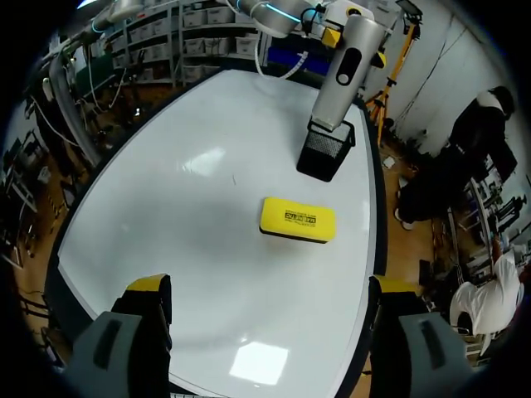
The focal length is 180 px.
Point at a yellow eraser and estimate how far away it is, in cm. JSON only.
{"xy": [286, 219], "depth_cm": 24.0}
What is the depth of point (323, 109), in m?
0.217
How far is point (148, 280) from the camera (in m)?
0.066
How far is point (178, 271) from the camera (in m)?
0.205
